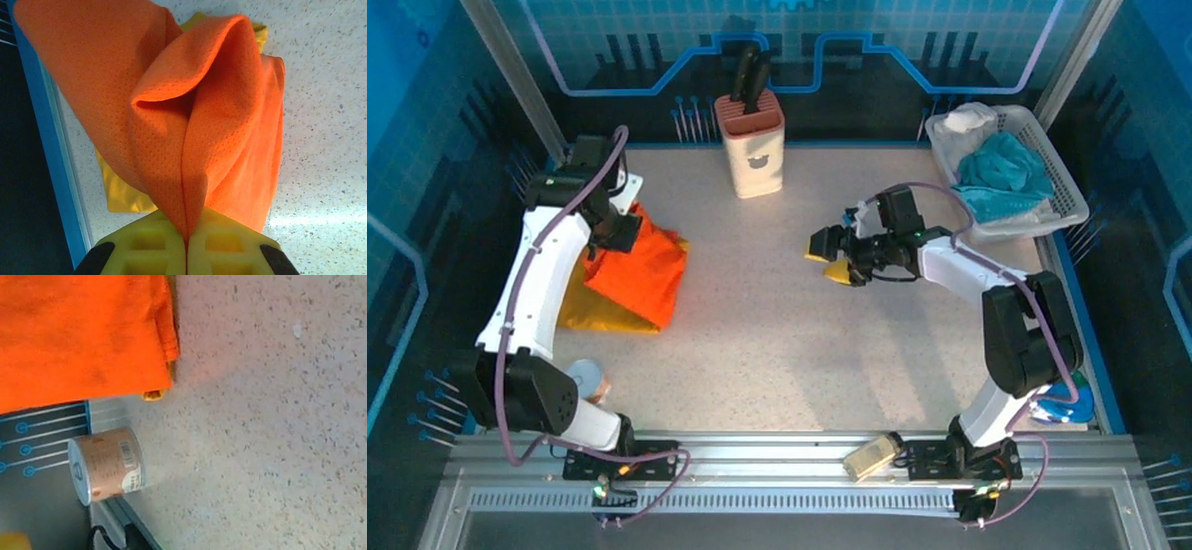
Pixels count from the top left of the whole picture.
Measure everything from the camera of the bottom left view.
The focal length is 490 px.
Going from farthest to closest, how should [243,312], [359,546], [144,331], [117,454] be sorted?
1. [117,454]
2. [144,331]
3. [243,312]
4. [359,546]

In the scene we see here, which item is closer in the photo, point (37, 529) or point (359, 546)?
point (359, 546)

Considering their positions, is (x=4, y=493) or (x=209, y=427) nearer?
(x=209, y=427)

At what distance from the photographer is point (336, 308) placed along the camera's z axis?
23.0 cm

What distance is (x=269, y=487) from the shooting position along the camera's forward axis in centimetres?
32.1

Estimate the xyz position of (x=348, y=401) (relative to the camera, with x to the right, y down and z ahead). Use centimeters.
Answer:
(8.1, -0.5, 23.6)

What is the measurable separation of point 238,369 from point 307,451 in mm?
78

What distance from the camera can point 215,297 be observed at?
332mm

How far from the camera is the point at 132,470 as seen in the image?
54.1 cm

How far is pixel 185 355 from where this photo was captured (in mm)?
393

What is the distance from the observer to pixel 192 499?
17.33 inches

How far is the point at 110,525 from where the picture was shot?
0.726m

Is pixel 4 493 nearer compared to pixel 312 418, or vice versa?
pixel 312 418

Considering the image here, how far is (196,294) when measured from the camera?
0.356m

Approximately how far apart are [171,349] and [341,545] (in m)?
0.200

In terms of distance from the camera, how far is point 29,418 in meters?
0.758

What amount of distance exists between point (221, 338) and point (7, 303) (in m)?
0.152

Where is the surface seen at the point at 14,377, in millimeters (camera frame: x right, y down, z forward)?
(-126, -27, 379)

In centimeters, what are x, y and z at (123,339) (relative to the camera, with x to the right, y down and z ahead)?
(-4.5, -5.6, 37.9)

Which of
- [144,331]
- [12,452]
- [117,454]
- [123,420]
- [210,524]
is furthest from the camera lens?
[12,452]

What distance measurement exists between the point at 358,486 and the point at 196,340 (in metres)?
0.176

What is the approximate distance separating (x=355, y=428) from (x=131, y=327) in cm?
19.9

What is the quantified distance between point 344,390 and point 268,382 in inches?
2.61
